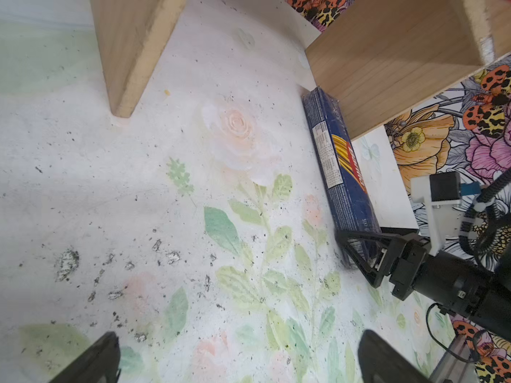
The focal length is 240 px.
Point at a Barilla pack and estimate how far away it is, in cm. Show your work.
Position in the image: (346, 191)
Opposite edges: (320, 169), (355, 157)
Apparent size = √((355 − 320)² + (169 − 157)²) = 37 px
Physical size ≈ 5.9 cm
Distance from the camera = focal length × physical size / apparent size = 240 × 5.9 / 37 = 38.3 cm
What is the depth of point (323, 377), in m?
0.26
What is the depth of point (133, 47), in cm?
15.5
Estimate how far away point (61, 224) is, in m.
0.16
